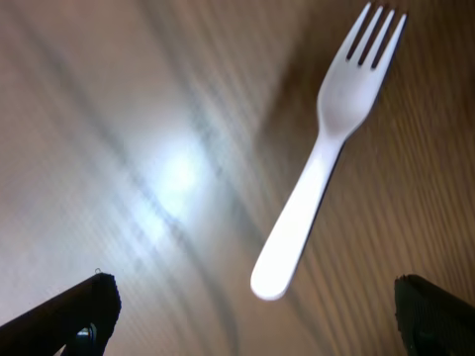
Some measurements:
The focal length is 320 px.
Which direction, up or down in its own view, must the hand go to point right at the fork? Camera frame says up.
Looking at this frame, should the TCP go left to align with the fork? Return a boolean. false
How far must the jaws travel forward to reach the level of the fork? Something like 8.4 centimeters.
